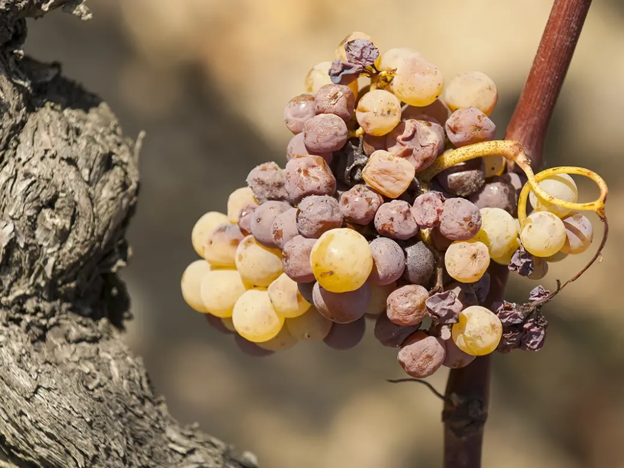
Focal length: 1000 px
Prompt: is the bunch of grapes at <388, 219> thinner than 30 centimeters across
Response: yes

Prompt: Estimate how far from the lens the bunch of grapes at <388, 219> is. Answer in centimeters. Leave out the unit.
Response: 24.6

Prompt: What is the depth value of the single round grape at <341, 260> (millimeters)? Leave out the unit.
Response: 236

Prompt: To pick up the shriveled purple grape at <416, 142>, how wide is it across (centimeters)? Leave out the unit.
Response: 1.5

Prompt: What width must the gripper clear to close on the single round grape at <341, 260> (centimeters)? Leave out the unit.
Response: 1.5

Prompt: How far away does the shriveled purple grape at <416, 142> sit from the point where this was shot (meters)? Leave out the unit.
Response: 0.254

